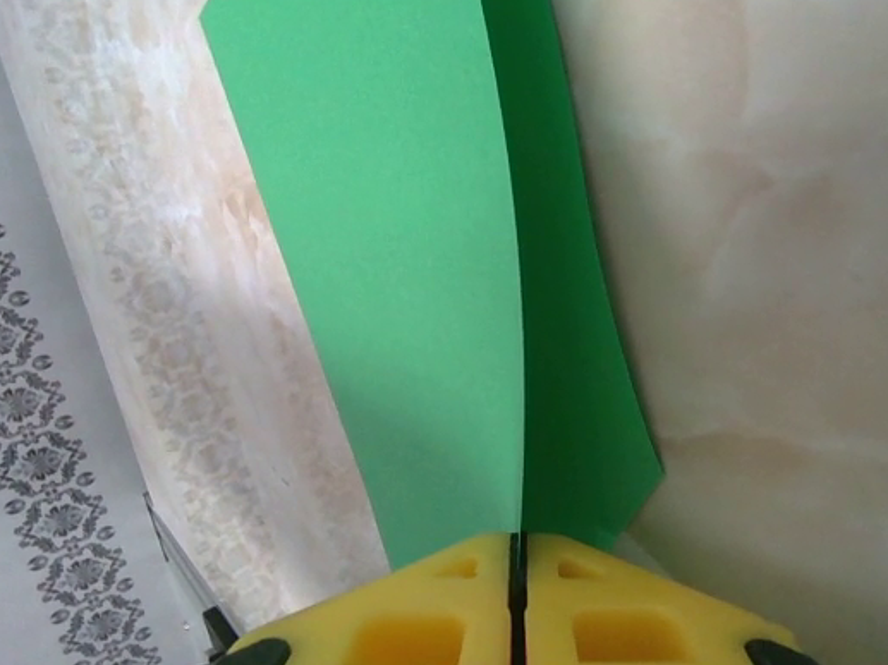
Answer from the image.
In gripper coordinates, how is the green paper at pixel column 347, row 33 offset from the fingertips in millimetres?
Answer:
left by 27, up by 66, forward by 45
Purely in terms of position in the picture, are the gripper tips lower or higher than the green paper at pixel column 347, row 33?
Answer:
lower
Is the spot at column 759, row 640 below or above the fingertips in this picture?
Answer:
below
